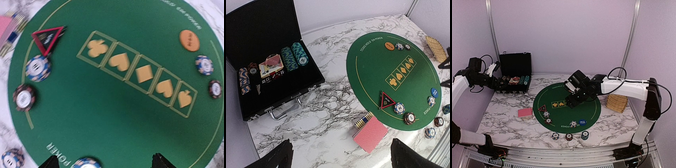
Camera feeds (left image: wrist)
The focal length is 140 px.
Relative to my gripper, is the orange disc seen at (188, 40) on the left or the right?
Confirmed: right.
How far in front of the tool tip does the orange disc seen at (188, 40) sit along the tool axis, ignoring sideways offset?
Approximately 19.5 centimetres.
